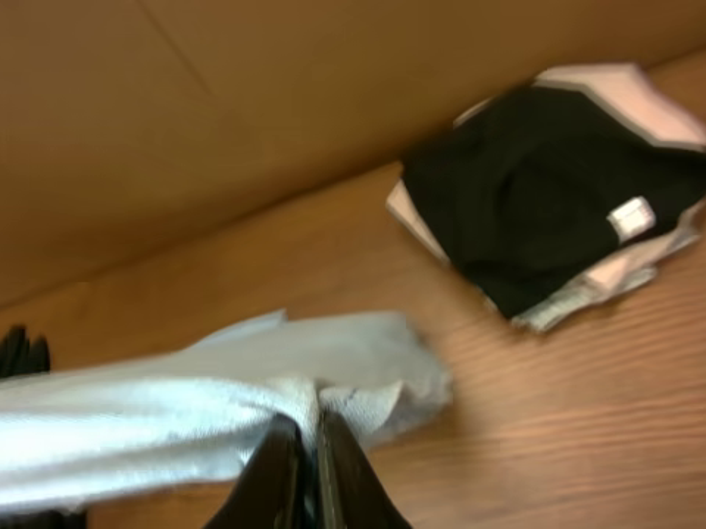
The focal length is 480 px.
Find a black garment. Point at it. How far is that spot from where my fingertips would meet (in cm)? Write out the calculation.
Where the fingertips would meet: at (306, 437), depth ~ 9.5 cm
Black garment: at (519, 182), depth ~ 43.6 cm
Forward = object depth - fingertip depth = 43.6 - 9.5 = 34.1 cm
Right of the fingertips ~ 19.5 cm
Down from the fingertips ~ -10.8 cm
Distance = sqrt(forward**2 + right**2 + down**2) = sqrt(34.1**2 + 19.5**2 + (-10.8)**2) = 40.7 cm
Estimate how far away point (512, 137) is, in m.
0.446
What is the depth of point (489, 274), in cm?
45.8
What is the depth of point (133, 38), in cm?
43.7
